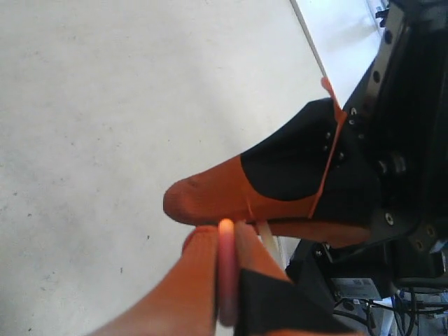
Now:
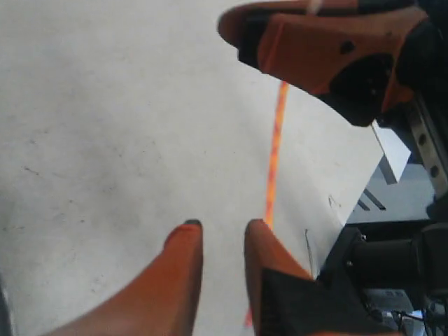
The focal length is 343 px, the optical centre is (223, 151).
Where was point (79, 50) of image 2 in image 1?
[32, 29]
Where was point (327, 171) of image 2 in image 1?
hidden
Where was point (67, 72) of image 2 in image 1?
[18, 52]
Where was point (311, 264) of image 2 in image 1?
[280, 254]
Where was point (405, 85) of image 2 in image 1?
moved
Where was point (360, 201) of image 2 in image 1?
hidden
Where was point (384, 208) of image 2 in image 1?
hidden
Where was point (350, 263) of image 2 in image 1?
[319, 253]
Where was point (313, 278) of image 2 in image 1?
on the gripper
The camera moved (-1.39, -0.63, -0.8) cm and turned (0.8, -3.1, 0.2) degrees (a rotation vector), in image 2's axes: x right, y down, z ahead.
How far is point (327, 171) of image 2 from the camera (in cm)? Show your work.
Same point in image 1: hidden, so can't triangulate
Depth ≈ 50.6 cm
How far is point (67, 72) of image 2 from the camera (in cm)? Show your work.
Same point in image 1: (18, 52)
Lens distortion: small
With the camera's turn undone = (18, 52) rotated by (-0.8, 3.1, -0.2) degrees = (43, 61)
Shift in x = 43 - 67 = -24 px
Pixels from centre = 43 - 223 = -180 px
Depth = (focal length · move right - pixels from centre · move ahead) / shift = (343 · (-1.39) - (-180) · (-0.8)) / (-24) = (-476.77 - 144) / (-24) = -620.77 / (-24) = 25.9 cm
